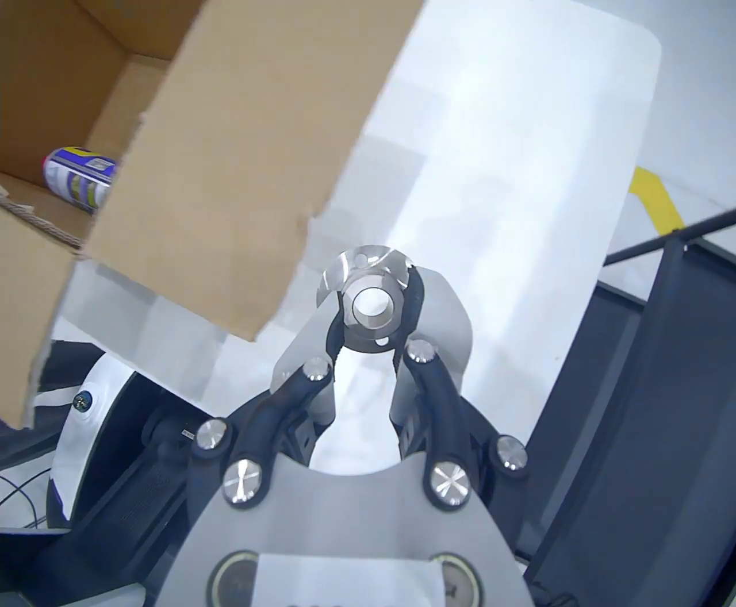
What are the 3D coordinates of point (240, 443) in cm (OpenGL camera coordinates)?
(-2.9, -3.6, -6.8)

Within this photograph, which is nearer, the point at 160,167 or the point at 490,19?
the point at 160,167

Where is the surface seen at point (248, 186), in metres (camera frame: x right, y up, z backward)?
(-0.055, 0.057, -0.141)

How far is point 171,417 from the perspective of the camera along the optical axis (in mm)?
686

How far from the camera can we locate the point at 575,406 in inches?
29.36

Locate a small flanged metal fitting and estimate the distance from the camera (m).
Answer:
(368, 304), 0.123 m

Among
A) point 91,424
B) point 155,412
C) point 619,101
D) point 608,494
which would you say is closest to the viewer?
point 619,101

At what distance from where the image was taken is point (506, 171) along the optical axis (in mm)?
271

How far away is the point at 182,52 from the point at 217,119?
0.173 feet

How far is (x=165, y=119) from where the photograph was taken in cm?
14.6

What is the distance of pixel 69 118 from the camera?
32.0cm

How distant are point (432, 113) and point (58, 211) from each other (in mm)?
382

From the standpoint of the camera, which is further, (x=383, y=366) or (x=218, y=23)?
(x=383, y=366)

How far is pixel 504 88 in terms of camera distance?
10.80 inches

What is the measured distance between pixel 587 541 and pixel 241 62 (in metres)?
0.724

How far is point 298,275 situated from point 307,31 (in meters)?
0.205

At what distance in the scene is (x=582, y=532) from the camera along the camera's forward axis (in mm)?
397

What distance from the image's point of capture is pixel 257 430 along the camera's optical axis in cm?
7.1
